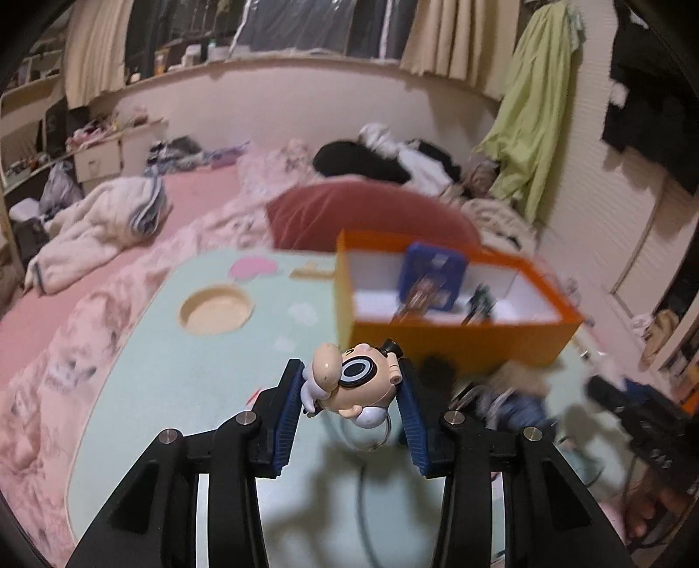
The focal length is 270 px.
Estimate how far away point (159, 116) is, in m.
0.959
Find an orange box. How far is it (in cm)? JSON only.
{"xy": [532, 324], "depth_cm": 17.2}
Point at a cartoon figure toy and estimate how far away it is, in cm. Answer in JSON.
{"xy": [353, 383], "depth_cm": 9.8}
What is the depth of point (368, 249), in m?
0.259
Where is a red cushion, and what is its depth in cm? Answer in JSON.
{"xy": [306, 217], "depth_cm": 36.5}
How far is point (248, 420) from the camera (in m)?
0.070
